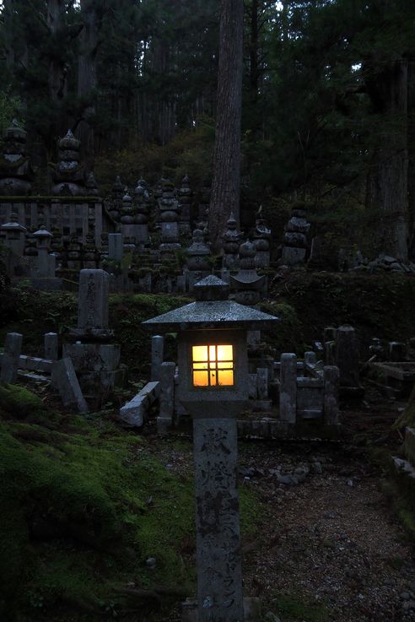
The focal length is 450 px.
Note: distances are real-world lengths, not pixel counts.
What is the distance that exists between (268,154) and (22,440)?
1868 centimetres

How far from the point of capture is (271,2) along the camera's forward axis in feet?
84.1

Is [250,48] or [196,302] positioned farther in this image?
[250,48]

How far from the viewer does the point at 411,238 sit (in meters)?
17.6

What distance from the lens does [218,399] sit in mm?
3279

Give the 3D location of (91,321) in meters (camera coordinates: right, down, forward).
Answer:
(-2.07, 0.18, 8.00)

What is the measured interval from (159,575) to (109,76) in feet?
124

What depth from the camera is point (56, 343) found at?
9.04m

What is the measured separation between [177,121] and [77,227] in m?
24.6

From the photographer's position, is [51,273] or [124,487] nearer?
[124,487]

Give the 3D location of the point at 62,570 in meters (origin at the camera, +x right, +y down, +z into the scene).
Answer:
(-1.09, 1.96, 3.38)

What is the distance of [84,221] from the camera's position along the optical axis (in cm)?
1630

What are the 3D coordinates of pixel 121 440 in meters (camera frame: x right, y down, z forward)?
(-1.19, 1.78, 6.14)

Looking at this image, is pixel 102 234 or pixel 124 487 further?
pixel 102 234

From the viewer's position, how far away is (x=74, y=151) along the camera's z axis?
17125 mm

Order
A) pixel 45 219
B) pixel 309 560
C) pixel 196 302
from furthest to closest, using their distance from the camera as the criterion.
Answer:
pixel 45 219, pixel 309 560, pixel 196 302

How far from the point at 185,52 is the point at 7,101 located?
1593 cm

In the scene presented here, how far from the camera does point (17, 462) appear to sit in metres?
3.63

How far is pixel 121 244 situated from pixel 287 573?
12.5 metres

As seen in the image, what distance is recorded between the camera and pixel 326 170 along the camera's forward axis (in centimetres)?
1941

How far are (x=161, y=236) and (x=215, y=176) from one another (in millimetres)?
3233

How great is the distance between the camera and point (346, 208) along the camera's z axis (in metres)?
12.9

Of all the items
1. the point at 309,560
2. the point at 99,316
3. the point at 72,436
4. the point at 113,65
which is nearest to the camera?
the point at 309,560
